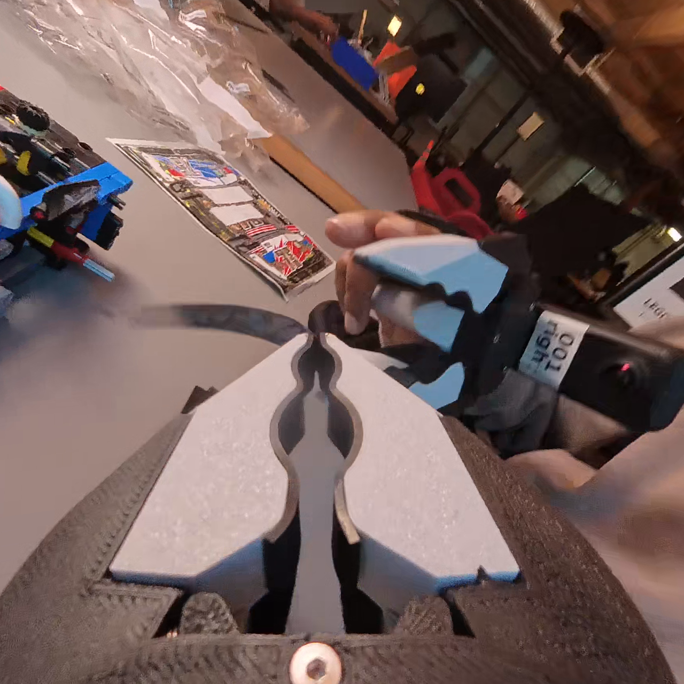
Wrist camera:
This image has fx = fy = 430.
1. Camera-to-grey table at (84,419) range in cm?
18.1cm
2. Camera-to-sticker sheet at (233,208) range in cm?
43.3cm
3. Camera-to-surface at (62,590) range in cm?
5.7cm
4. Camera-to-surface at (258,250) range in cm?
40.2cm
